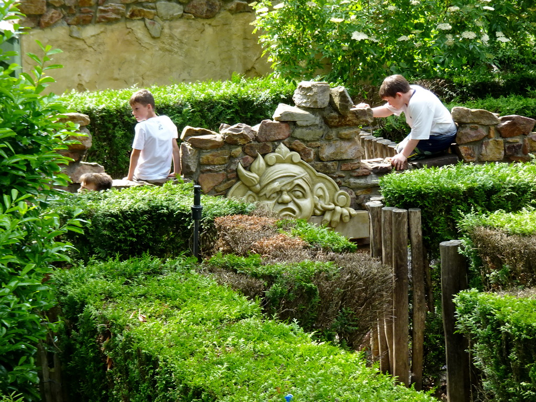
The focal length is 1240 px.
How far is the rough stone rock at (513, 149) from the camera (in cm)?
1335.9
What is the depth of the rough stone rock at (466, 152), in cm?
1321.1
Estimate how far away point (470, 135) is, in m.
13.102
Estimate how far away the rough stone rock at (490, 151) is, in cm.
1325.0
